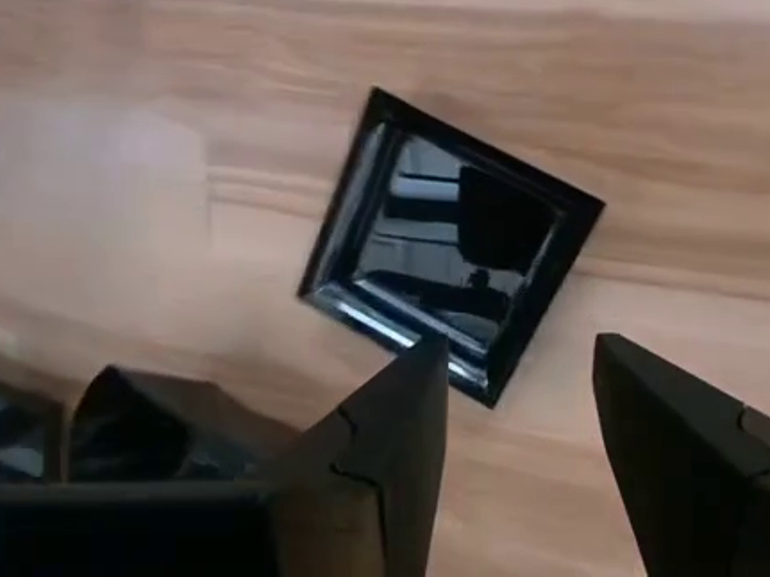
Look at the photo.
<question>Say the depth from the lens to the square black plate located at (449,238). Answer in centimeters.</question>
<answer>Roughly 15.7 cm from the viewpoint.</answer>
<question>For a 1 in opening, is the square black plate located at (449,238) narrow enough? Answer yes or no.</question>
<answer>no</answer>
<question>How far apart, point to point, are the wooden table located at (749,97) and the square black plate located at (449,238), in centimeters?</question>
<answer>Straight line: 8.1 cm.</answer>
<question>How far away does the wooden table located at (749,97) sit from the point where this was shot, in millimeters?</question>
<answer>Looks like 135 mm.</answer>
